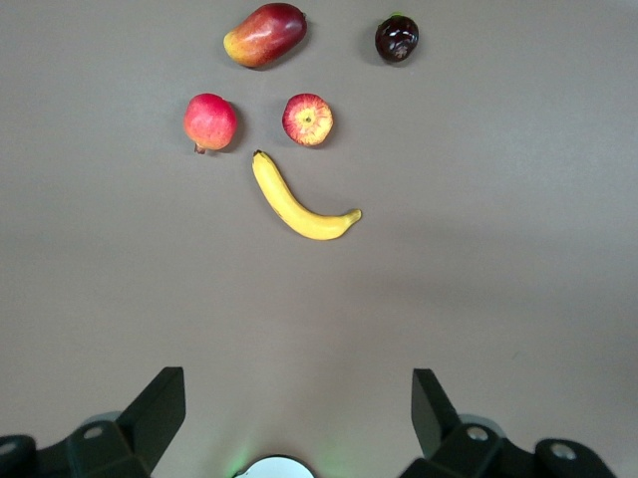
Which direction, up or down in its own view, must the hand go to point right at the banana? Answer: Up.
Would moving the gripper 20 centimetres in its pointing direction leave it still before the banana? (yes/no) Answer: Yes.
